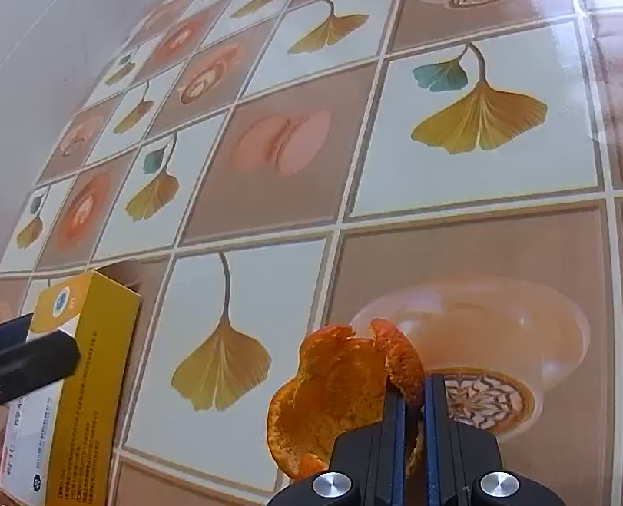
From where the picture was taken, the table located at x=486, y=249 is about 14 centimetres away.
Seen from the camera, the curled orange peel located at x=332, y=404 lies at a depth of 12 centimetres.
When point x=343, y=3 and point x=419, y=107 are compared by camera distance, the farther is point x=343, y=3.
From where the picture was taken, point x=609, y=472 is about 9 centimetres away.
Relative to the camera, point x=364, y=399 sits at a depth of 12 centimetres.
The distance from the camera to point x=292, y=308 is 17 centimetres.
In the depth comparison of point x=193, y=93 and point x=187, y=420, the closer one is point x=187, y=420.
